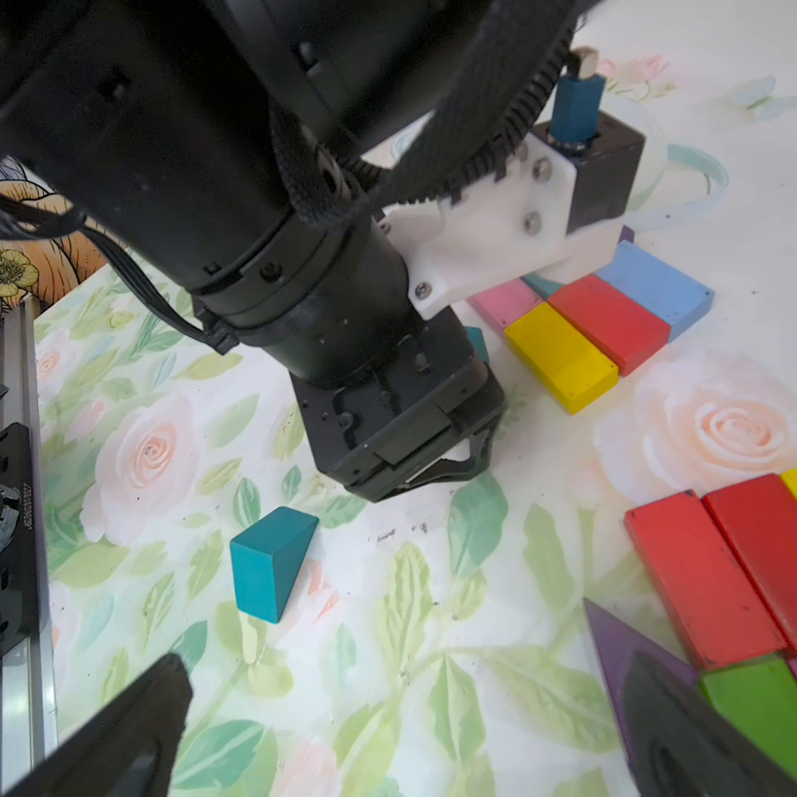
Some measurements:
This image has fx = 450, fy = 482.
1. Give me the depth of the teal block at (266, 552). Use cm.
about 22.9 cm
2. The teal block at (266, 552) — how wide is it in reality (cm)?
about 3.8 cm
3. Find the depth of the green brick at (754, 693). Use cm.
about 15.3 cm
